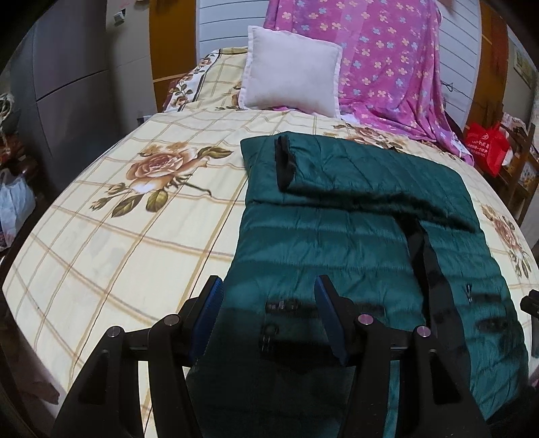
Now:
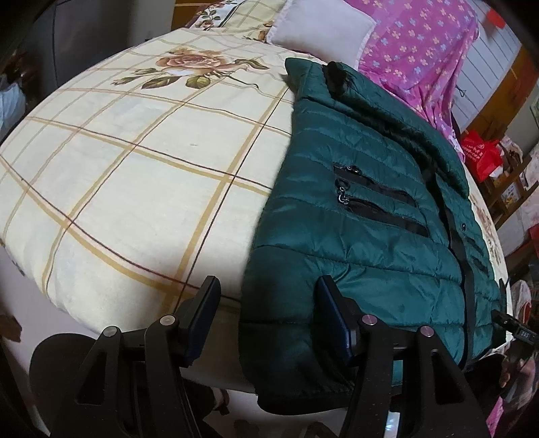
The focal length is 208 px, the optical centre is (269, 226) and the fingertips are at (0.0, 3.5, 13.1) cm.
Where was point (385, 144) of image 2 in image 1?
[352, 229]
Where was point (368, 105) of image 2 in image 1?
[320, 189]
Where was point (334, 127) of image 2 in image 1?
[276, 242]
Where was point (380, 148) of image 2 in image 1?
[340, 244]
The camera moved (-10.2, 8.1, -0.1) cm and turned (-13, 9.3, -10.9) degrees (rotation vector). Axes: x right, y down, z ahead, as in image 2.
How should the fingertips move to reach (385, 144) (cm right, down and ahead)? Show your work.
Match in image 1: (352, 229)
Lens distortion: too large to triangulate
Depth by eye ≈ 24.6 cm
Right of the camera ≈ 16.5 cm
Down from the camera ≈ -11.6 cm
Offset = (right, down, depth) - fingertips = (16.5, -11.6, 24.6) - (0.0, 3.5, 13.1) = (16.5, -15.1, 11.5) cm
Between the fingers? no
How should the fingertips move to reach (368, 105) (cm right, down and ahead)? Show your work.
Match in image 1: (320, 189)
Lens distortion: too large to triangulate
Depth by eye ≈ 23.0 cm
Right of the camera ≈ 13.8 cm
Down from the camera ≈ -16.9 cm
Offset = (right, down, depth) - fingertips = (13.8, -16.9, 23.0) - (0.0, 3.5, 13.1) = (13.8, -20.4, 9.9) cm
Between the fingers? no
